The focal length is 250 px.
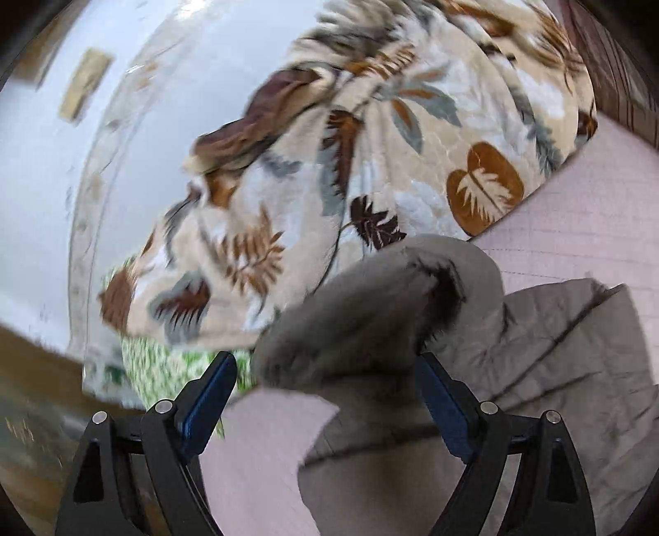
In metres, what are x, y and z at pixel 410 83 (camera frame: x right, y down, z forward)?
(0.111, -0.261, 0.237)

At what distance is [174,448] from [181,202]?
47.4cm

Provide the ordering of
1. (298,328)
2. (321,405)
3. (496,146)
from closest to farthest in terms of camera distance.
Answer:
1. (298,328)
2. (496,146)
3. (321,405)

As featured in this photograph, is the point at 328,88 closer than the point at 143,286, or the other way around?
the point at 328,88

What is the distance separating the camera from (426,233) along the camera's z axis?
0.306 metres

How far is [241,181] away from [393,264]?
303mm

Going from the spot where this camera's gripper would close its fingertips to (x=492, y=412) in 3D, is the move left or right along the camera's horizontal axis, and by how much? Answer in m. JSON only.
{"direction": "right", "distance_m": 0.054}

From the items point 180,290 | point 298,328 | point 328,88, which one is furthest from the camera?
point 180,290

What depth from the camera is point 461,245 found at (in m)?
0.155

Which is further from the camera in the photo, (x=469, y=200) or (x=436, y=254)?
(x=469, y=200)

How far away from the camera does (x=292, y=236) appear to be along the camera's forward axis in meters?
0.336

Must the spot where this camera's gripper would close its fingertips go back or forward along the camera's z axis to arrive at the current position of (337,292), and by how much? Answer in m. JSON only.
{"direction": "forward", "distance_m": 0.021}

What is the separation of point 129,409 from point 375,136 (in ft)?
3.890

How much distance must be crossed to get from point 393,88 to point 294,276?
0.294 metres

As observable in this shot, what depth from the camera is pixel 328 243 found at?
31.7cm

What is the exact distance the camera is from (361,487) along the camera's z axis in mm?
223

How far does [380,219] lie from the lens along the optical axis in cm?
29.9

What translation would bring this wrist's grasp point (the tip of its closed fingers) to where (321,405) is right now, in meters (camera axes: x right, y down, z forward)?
(-0.009, 0.184, 0.293)

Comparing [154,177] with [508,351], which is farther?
[154,177]

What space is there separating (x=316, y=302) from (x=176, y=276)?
34.4cm

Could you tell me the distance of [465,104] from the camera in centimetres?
20.9

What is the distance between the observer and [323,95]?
0.881 feet

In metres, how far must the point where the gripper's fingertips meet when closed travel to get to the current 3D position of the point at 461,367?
0.206

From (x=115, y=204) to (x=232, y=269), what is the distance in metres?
0.432

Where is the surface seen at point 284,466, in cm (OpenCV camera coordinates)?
(-8.2, 36.4, 40.3)

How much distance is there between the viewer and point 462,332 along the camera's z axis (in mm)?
241

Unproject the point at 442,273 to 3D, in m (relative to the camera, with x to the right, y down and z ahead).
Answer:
(0.075, -0.006, 0.150)
